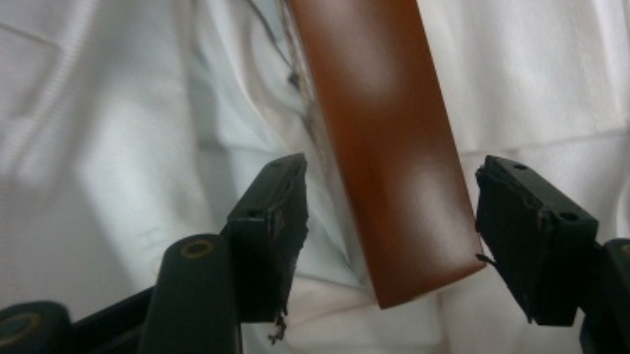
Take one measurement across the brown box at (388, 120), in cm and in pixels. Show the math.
Physical size: about 4.6 cm
Edge pixels: (331, 137), (443, 105)
Size in the image = sqrt((443 - 331)^2 + (137 - 105)^2) = 116 px
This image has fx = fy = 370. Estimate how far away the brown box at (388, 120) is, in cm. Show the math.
Distance from the camera = focal length * physical size / size in the image = 370 * 4.6 / 116 = 14.7 cm
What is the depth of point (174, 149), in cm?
15.2
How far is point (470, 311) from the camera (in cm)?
18.6
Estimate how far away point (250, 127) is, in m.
0.186
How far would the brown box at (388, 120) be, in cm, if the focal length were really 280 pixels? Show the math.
Distance from the camera = focal length * physical size / size in the image = 280 * 4.6 / 116 = 11.1 cm
